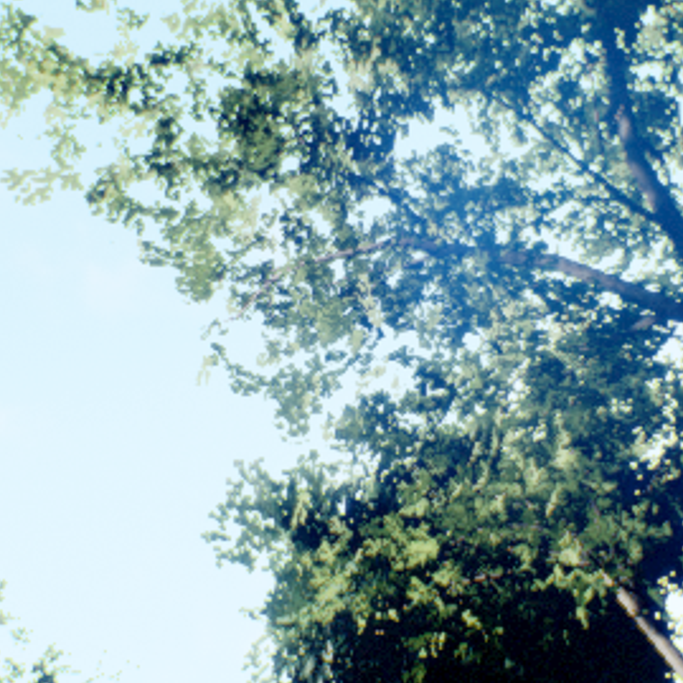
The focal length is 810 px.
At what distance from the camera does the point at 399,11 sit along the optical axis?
1629 cm

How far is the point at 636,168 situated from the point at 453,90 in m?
5.19

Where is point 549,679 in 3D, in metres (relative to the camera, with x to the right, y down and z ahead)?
(10.56, 16.87, 40.96)

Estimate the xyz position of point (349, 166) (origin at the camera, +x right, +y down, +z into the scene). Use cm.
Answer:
(25, -447, 2045)

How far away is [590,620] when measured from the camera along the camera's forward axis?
4625 cm

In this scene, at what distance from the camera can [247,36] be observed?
16.4m

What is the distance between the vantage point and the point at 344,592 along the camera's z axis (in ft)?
148

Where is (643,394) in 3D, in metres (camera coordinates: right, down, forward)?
(6.22, 1.06, 16.44)

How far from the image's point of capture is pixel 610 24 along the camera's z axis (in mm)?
18345

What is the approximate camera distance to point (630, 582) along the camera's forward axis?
28250mm

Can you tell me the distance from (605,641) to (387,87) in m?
45.7

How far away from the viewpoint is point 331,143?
1604cm

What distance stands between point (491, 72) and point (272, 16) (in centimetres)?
630

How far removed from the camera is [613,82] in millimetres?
18080

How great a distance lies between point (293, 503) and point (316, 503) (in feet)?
5.20

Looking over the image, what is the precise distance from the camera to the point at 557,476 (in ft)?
110
